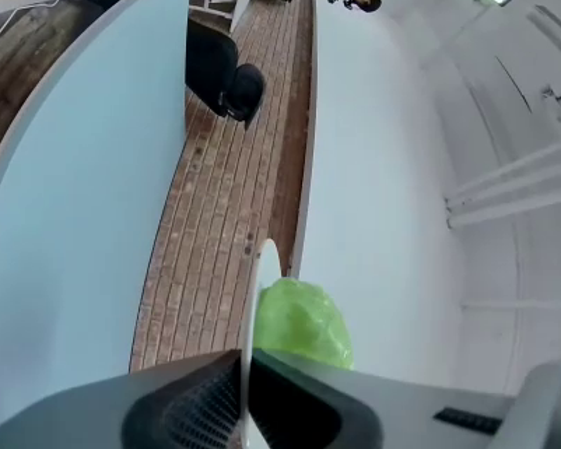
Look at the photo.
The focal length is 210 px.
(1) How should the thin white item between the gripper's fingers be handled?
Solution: Grip it firmly by its edge and move it slowly so that it doesn't slip or knock into anything.
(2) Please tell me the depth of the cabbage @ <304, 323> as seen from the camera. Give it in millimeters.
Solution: It's about 114 mm away.
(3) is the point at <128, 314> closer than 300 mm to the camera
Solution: no
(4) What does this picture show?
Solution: A gripper with dark fingers holds a thin white item edge-on beside a crinkled bright green object, with a brown plank-patterned floor and pale, smooth surfaces around it.
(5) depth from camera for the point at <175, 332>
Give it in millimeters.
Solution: It's roughly 767 mm from the lens.
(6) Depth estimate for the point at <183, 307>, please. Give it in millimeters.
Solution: Roughly 811 mm.
